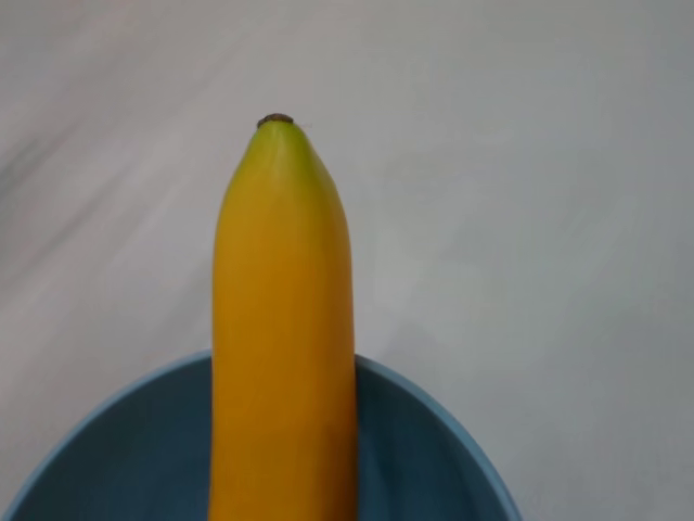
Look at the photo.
Input: Tell me the distance between the camera and the point at column 90, row 365.
1. 0.15 metres
2. 0.10 metres
3. 0.21 metres
4. 0.29 metres
Output: 4. 0.29 metres
Input: Between the point at column 211, row 187 and the point at column 532, row 316, how far is it?
1. 0.28 metres
2. 0.18 metres
3. 0.45 metres
4. 0.11 metres
Output: 2. 0.18 metres
Input: Please tell me the depth of the point at column 503, row 335 as seen from the camera.
1. 0.25 metres
2. 0.14 metres
Output: 1. 0.25 metres
